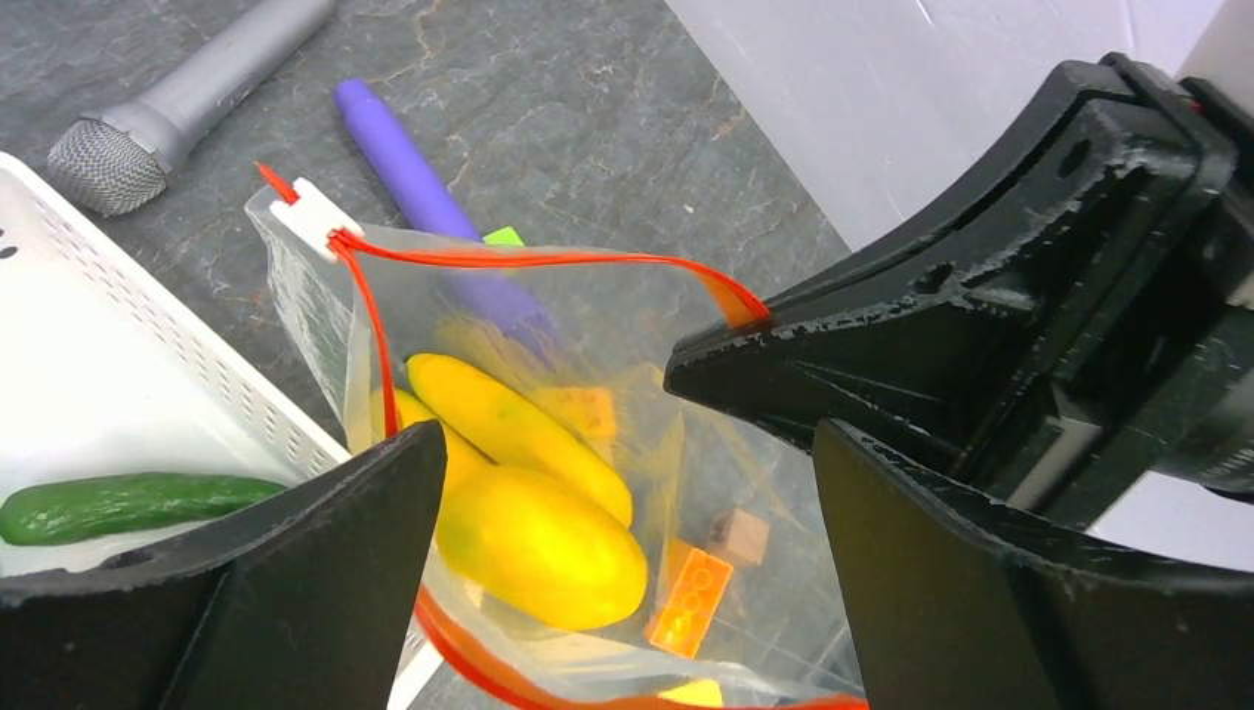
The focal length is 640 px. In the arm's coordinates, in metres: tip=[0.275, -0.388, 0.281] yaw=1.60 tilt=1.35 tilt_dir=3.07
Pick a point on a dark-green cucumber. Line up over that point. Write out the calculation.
Dark-green cucumber: at (135, 503)
Spot straight below the gripper: (478, 538)
Gap right in the picture ≈ -0.142 m
Gap up in the picture ≈ 0.017 m
Picture right, in the arm's axes = (cos(yaw), sin(yaw)) = (cos(1.60), sin(1.60)) = (-0.029, 1.000)
Picture up, in the arm's axes = (-sin(yaw), cos(yaw)) = (-1.000, -0.029)
Move = gap right * picture right + gap up * picture up = -0.142 * (-0.029, 1.000) + 0.017 * (-1.000, -0.029) = (-0.013, -0.142) m
Target = tip + move = (0.275, -0.388) + (-0.013, -0.142) = (0.262, -0.530) m
Distance to move = sqrt((-0.013)^2 + (-0.142)^2) = 0.143 m
Already lined up (within 0.02 m)? 0.143 >= 0.02, so no
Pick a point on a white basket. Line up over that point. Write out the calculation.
White basket: at (163, 318)
Spot straight below the gripper: (478, 538)
Gap right in the picture ≈ -0.146 m
Gap up in the picture ≈ 0.095 m
Picture right, in the arm's axes = (cos(yaw), sin(yaw)) = (cos(1.60), sin(1.60)) = (-0.029, 1.000)
Picture up, in the arm's axes = (-sin(yaw), cos(yaw)) = (-1.000, -0.029)
Move = gap right * picture right + gap up * picture up = -0.146 * (-0.029, 1.000) + 0.095 * (-1.000, -0.029) = (-0.091, -0.149) m
Target = tip + move = (0.275, -0.388) + (-0.091, -0.149) = (0.184, -0.537) m
Distance to move = sqrt((-0.091)^2 + (-0.149)^2) = 0.175 m
Already lined up (within 0.02 m)? 0.175 >= 0.02, so no
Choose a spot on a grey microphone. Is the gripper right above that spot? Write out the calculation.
Grey microphone: at (178, 104)
Spot straight below the gripper: (478, 538)
Gap right in the picture ≈ -0.179 m
Gap up in the picture ≈ 0.233 m
Picture right, in the arm's axes = (cos(yaw), sin(yaw)) = (cos(1.60), sin(1.60)) = (-0.029, 1.000)
Picture up, in the arm's axes = (-sin(yaw), cos(yaw)) = (-1.000, -0.029)
Move = gap right * picture right + gap up * picture up = -0.179 * (-0.029, 1.000) + 0.233 * (-1.000, -0.029) = (-0.228, -0.186) m
Target = tip + move = (0.275, -0.388) + (-0.228, -0.186) = (0.047, -0.574) m
Distance to move = sqrt((-0.228)^2 + (-0.186)^2) = 0.294 m
Lined up (within 0.02 m)? 0.294 >= 0.02, so no
